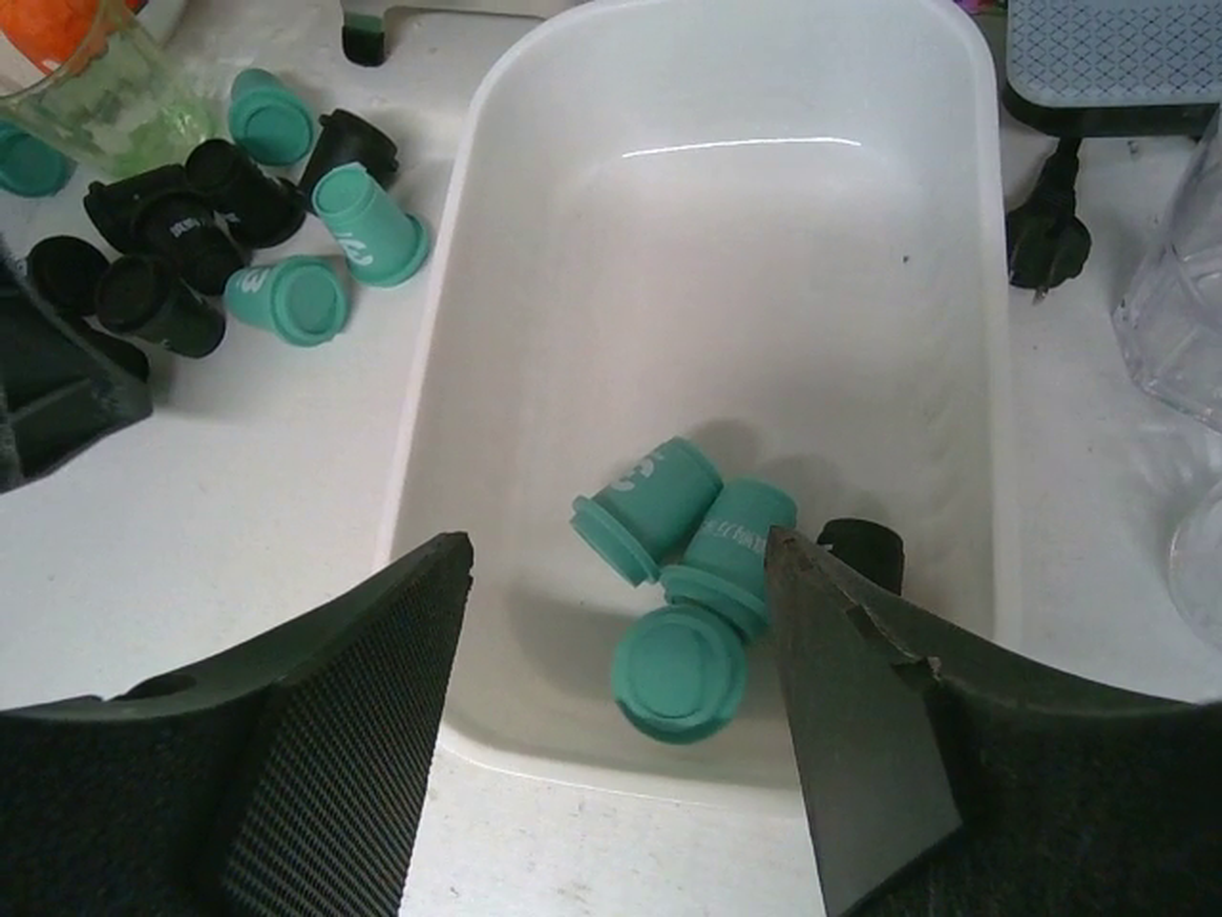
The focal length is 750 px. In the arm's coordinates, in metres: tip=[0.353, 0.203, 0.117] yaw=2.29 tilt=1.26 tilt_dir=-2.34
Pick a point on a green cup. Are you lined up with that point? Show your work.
Green cup: pixel (638, 520)
Where the gripper would land, going straight down: (655, 608)
Offset right in the image ≈ -0.007 m
Offset up in the image ≈ 0.029 m
Image right, in the arm's axes = (cos(yaw), sin(yaw)) = (cos(2.29), sin(2.29)) = (-0.659, 0.752)
Image up, in the arm's axes = (-sin(yaw), cos(yaw)) = (-0.752, -0.659)
Move = offset right * image right + offset up * image up = -0.007 * (-0.659, 0.752) + 0.029 * (-0.752, -0.659) = (-0.017, -0.024) m
Goal = tip + move = (0.353, 0.203) + (-0.017, -0.024) = (0.336, 0.179) m
Distance to move = sqrt((-0.017)^2 + (-0.024)^2) = 0.029 m
Lined up (within 0.02 m)? 0.029 >= 0.02, so no
